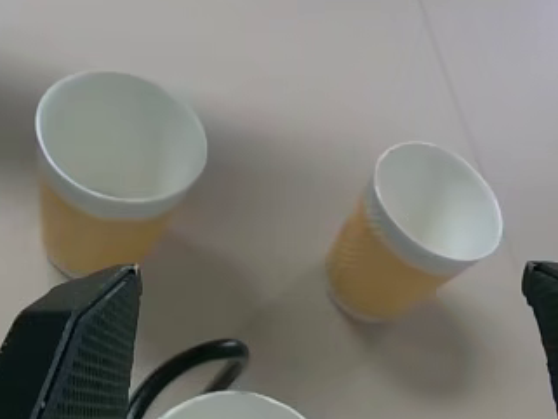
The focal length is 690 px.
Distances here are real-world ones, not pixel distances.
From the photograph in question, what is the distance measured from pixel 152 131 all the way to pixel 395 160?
0.399ft

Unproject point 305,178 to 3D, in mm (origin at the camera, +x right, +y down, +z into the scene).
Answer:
(16, -19, 423)

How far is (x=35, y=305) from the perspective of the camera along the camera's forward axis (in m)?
0.083

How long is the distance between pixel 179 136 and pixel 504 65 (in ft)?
1.226

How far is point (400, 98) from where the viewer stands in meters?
0.506

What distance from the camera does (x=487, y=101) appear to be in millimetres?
545

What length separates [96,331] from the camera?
81mm

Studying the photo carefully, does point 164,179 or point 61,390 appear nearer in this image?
point 61,390

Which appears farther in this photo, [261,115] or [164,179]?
[261,115]

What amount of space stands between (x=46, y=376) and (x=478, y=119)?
49.8 centimetres

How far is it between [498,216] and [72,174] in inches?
8.26

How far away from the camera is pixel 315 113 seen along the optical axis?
46.0 cm

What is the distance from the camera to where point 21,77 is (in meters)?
0.386

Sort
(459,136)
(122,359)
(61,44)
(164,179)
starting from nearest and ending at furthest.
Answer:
(122,359) < (164,179) < (61,44) < (459,136)

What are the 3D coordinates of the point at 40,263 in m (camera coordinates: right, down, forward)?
(-0.115, 0.026, 0.327)

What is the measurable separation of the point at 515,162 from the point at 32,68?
343mm

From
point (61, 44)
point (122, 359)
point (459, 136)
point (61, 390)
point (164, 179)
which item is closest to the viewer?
point (61, 390)

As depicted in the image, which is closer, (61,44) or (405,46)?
(61,44)

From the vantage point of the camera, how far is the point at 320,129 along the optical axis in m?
0.453

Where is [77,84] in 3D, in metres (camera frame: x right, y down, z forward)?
(-0.088, -0.054, 0.295)

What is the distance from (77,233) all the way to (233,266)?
0.096 m

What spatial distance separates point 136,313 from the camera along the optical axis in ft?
0.339

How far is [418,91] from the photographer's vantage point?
0.519 m
